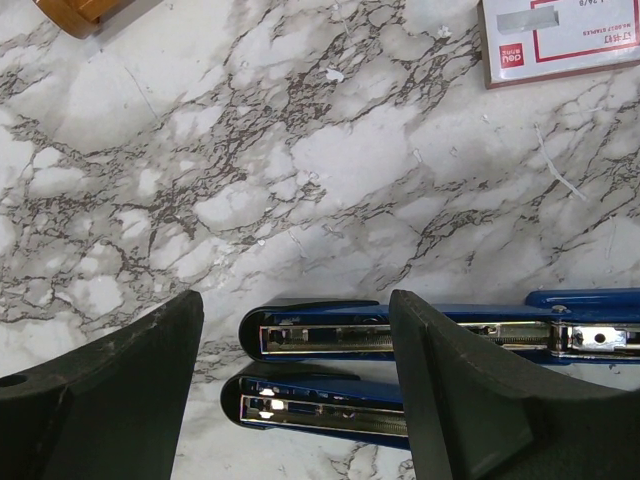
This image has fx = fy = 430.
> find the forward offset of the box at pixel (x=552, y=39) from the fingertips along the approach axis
Still 4.3 in.
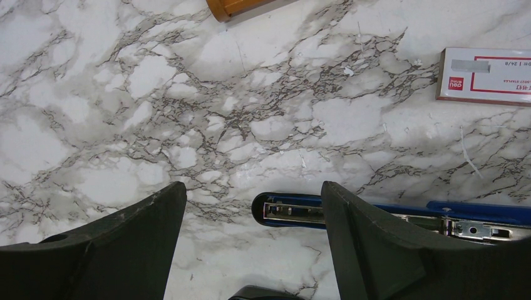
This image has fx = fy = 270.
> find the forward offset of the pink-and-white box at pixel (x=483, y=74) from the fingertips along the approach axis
Still 3.6 in.
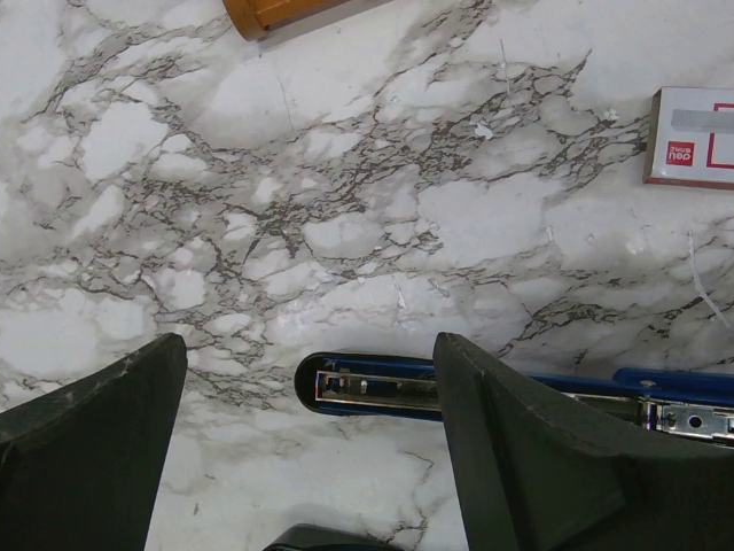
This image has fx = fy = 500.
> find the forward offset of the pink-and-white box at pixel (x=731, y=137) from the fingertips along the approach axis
Still 3.6 in.
